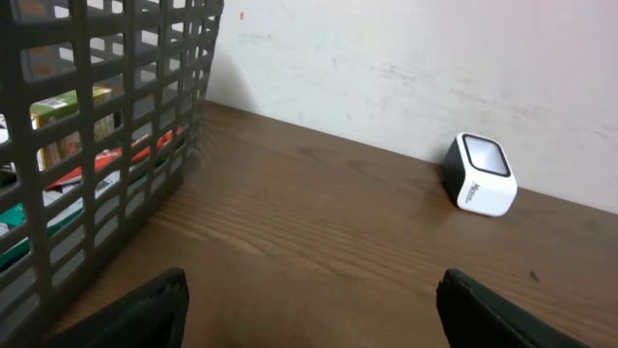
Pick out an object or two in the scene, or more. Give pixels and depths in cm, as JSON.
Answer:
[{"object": "white wall", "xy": [435, 58], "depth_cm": 53.8}]

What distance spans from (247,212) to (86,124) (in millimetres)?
221

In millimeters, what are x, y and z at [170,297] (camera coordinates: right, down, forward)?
(-39, 34, 87)

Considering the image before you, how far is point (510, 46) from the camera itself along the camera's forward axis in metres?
0.51

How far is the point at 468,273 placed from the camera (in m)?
0.37

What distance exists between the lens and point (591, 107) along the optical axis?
0.55 metres

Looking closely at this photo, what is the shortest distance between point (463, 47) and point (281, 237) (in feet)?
1.45

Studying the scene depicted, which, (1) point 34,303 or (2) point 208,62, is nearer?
(1) point 34,303

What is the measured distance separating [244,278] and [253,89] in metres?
0.41

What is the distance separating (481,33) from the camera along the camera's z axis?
0.51 meters

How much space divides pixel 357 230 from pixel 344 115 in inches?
11.05

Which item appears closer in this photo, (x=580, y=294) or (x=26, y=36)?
(x=26, y=36)

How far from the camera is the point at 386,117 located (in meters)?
0.60

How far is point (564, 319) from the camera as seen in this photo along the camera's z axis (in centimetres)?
34.6

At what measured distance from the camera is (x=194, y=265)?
0.957 feet

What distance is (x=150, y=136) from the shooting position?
0.862ft

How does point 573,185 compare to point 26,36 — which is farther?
point 573,185

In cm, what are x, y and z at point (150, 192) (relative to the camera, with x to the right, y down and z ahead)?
(-15.9, 1.8, 30.8)
